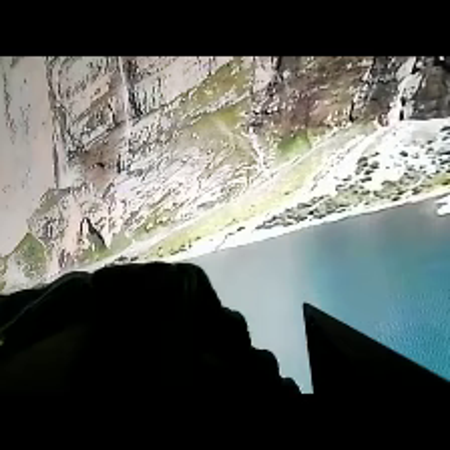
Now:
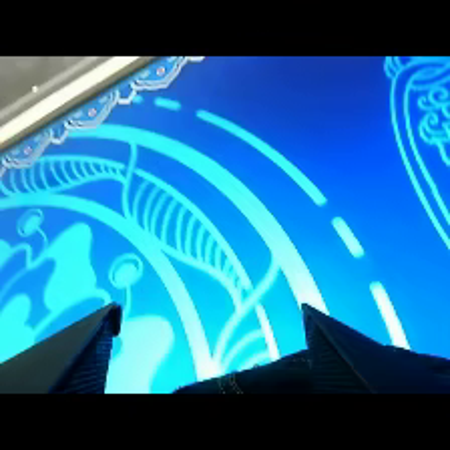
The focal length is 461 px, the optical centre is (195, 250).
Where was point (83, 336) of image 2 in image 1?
on the gripper
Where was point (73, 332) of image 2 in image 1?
on the gripper
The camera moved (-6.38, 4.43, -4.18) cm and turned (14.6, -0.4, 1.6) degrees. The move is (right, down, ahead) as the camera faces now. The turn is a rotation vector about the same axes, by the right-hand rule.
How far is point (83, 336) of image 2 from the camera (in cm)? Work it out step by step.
Same point in image 1: it moves with the camera, so can't triangulate
Estimated depth ≈ 15.9 cm
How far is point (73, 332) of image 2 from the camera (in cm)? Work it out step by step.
Same point in image 1: it moves with the camera, so can't triangulate
Estimated depth ≈ 16.2 cm
